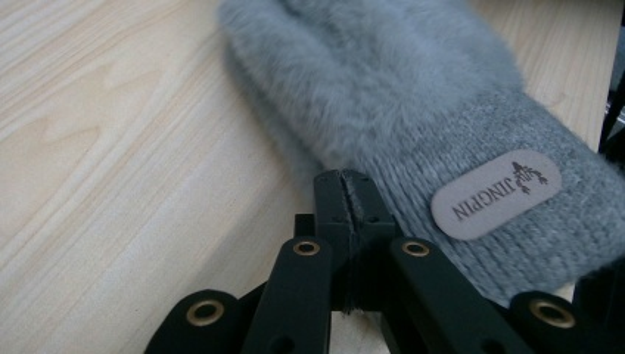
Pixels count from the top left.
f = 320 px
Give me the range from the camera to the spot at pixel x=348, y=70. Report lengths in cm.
14.9 cm

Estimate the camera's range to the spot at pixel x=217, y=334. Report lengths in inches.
2.1 in

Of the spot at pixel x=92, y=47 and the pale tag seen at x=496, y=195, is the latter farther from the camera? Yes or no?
No

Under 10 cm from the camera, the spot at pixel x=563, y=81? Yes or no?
No

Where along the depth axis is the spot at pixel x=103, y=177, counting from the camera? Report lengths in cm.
14.2 cm

